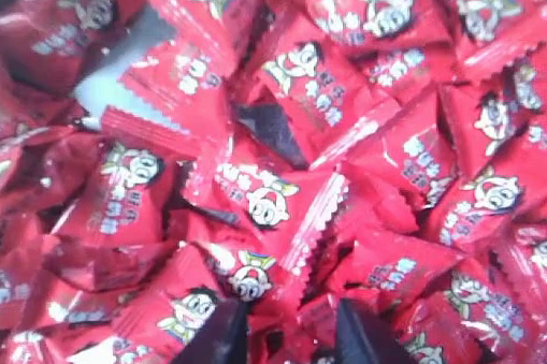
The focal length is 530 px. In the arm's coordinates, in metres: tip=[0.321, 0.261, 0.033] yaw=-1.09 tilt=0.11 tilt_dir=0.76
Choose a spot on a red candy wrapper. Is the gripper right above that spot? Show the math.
Red candy wrapper: pixel (374, 5)
Where the gripper would land: (295, 277)
Error right in the picture ~ 0.017 m
Error up in the picture ~ 0.074 m
Picture right, in the arm's axes = (cos(yaw), sin(yaw)) = (cos(-1.09), sin(-1.09)) = (0.462, -0.887)
Picture up, in the arm's axes = (-sin(yaw), cos(yaw)) = (0.887, 0.462)
Move = error right * picture right + error up * picture up = 0.017 * (0.462, -0.887) + 0.074 * (0.887, 0.462) = (0.073, 0.019) m
Target = tip + move = (0.321, 0.261) + (0.073, 0.019) = (0.394, 0.280) m
Distance to move = sqrt(0.073**2 + 0.019**2) = 0.075 m
Lined up (within 0.02 m)? 0.075 >= 0.02, so no
